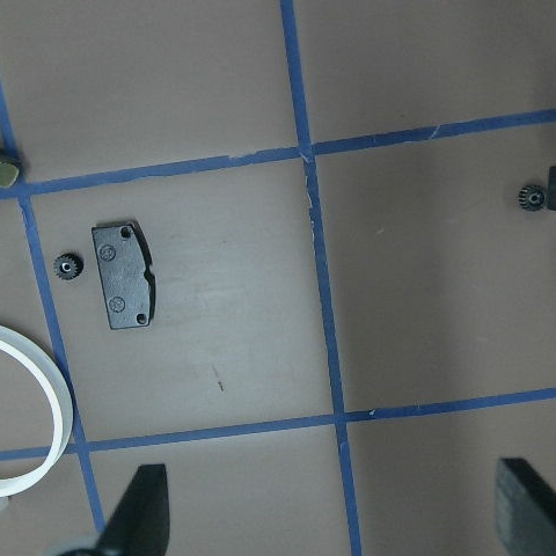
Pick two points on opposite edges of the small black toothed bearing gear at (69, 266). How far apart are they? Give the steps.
Actual span ≈ 2.3 cm
Edges: (53, 266), (82, 266)
Span in pixels = 82 − 53 = 29 px
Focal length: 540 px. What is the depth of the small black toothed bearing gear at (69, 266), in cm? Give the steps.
Distance from the camera = focal length × actual span ÷ span in pixels = 540 × 2.3 ÷ 29 = 42.8 cm
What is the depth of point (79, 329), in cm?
47.5
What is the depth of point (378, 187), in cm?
44.2
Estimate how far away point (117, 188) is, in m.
0.447
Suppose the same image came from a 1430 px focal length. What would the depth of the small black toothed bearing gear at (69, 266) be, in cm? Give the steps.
Distance from the camera = focal length × actual span ÷ span in pixels = 1430 × 2.3 ÷ 29 = 113.4 cm
